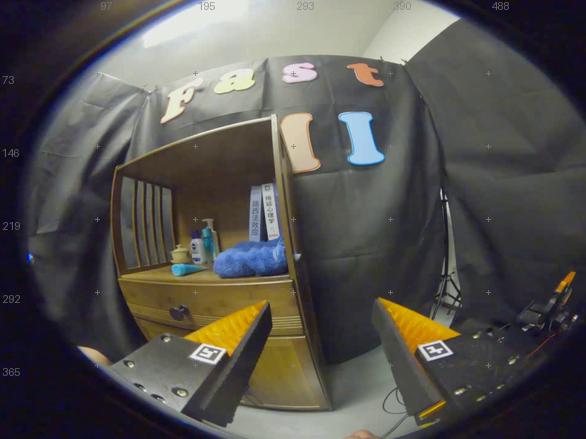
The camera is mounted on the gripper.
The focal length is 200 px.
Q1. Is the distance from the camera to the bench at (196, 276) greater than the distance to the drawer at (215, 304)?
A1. Yes.

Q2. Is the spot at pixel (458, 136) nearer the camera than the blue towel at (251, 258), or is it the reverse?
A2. blue towel at (251, 258)

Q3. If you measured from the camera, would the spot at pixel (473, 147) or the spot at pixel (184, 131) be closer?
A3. spot at pixel (473, 147)

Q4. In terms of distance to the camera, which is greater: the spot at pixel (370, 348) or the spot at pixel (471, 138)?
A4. spot at pixel (370, 348)

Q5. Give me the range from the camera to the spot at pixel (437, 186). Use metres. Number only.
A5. 0.731

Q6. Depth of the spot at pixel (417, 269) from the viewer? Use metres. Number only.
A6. 0.757

